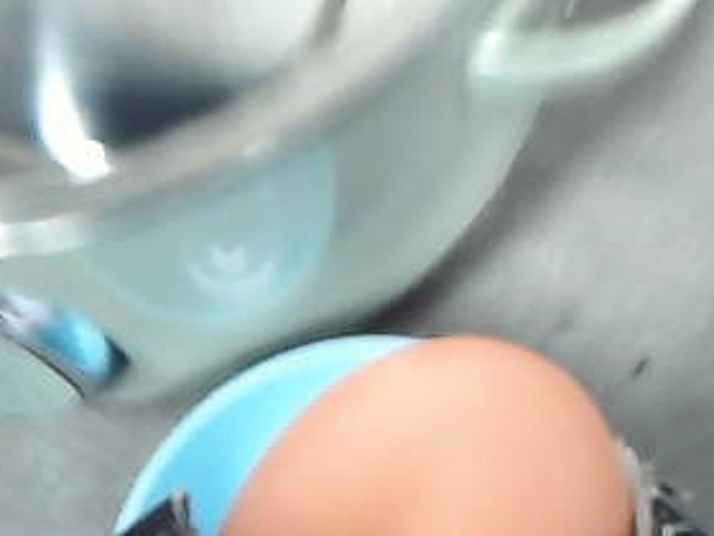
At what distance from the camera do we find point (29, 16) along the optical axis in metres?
0.337

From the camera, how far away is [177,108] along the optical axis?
1.079 ft

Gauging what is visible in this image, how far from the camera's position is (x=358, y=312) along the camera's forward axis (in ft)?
0.942

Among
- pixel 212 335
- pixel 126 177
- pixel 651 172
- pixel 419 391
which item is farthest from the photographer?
pixel 651 172

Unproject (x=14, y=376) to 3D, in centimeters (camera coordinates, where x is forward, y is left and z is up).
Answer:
(24.2, 7.1, -2.3)

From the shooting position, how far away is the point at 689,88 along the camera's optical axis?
0.347m

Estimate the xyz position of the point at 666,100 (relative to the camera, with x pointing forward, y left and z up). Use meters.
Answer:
(0.346, -0.094, 0.051)

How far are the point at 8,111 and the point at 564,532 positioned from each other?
0.862 feet

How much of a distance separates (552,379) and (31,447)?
23.4 cm

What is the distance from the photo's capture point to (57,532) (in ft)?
1.043

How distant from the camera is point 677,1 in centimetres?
22.1

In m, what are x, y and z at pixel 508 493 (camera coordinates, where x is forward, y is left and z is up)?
(0.109, -0.015, -0.022)

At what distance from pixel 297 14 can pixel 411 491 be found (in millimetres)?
243

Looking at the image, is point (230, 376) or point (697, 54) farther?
point (697, 54)

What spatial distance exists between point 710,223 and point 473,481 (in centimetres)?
24.3

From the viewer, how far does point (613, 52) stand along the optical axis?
221 millimetres

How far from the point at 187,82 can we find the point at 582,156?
4.64 inches

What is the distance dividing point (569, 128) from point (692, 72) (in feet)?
0.137

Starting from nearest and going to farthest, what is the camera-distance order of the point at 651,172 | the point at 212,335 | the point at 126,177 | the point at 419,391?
1. the point at 419,391
2. the point at 126,177
3. the point at 212,335
4. the point at 651,172

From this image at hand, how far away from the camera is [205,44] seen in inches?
13.10

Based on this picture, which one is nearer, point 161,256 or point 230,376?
point 161,256

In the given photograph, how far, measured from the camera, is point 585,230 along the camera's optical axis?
335 mm

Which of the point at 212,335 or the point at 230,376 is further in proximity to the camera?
the point at 230,376
